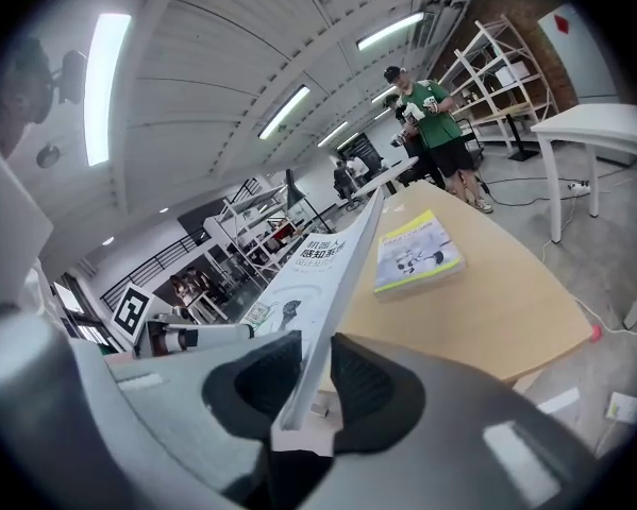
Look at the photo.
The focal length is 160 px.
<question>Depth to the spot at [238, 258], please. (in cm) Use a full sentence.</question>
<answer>The spot at [238, 258] has a depth from the camera of 540.1 centimeters.</answer>
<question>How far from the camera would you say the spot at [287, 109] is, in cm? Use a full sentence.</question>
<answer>The spot at [287, 109] sits 198.8 centimeters from the camera.</answer>
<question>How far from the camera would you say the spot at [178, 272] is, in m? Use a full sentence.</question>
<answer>The distance between the lens and the spot at [178, 272] is 5.913 meters.</answer>
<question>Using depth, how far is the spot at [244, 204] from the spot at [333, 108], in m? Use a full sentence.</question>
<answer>A straight line from the spot at [244, 204] to the spot at [333, 108] would be 3.601 meters long.</answer>
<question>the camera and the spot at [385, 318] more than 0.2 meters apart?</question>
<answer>Yep.</answer>
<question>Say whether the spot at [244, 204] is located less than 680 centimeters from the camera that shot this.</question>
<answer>Yep.</answer>
